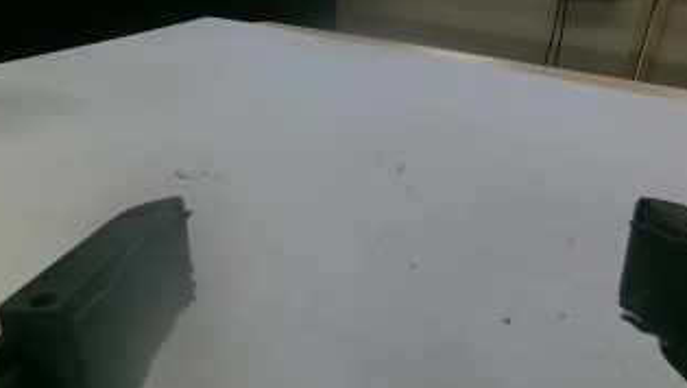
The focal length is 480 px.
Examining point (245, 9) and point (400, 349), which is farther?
point (245, 9)

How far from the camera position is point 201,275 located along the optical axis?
21.2 centimetres

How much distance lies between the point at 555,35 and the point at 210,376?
4.884 ft

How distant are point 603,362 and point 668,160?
181 mm

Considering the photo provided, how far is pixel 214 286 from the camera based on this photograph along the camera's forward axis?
0.206 m

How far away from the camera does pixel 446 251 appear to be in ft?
0.716

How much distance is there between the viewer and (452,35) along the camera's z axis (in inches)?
61.26

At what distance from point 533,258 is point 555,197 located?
0.058 metres

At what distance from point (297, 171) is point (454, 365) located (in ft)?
0.523

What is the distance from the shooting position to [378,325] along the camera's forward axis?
18.3 centimetres

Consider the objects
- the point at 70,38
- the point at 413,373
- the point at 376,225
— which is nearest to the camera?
the point at 413,373

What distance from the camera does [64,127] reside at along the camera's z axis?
36.1 cm

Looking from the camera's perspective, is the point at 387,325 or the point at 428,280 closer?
the point at 387,325

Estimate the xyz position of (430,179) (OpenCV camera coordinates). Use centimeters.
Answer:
(5.1, -0.8, 27.3)

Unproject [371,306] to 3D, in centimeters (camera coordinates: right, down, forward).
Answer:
(1.2, 4.5, 19.2)

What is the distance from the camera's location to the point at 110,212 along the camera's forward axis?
260 millimetres

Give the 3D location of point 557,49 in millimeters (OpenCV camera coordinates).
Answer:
(648, -439, 1399)

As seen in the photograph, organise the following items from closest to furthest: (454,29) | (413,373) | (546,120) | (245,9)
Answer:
(413,373) → (546,120) → (245,9) → (454,29)

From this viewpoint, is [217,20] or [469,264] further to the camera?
[217,20]

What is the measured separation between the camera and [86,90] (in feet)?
1.420

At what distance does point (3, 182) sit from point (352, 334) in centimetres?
24.6

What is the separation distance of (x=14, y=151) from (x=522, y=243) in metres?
0.333

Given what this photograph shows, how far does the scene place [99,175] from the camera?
295 mm
